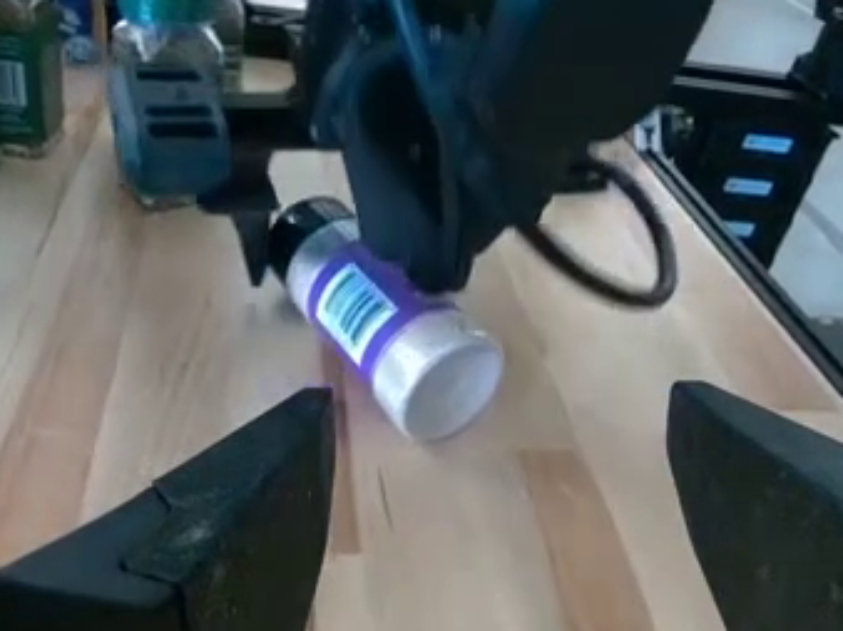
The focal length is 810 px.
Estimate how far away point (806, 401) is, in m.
0.36
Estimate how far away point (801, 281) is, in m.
2.07
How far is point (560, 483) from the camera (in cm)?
29.5
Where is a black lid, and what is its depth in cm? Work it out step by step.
Position in the image: (307, 214)
Edge pixels: (269, 258), (333, 199)
Span in pixels = √((333 - 269)² + (258 - 199)²) = 87 px
True span ≈ 3.6 cm
Distance = focal length · true span / span in pixels = 810 · 3.6 / 87 = 33.5 cm
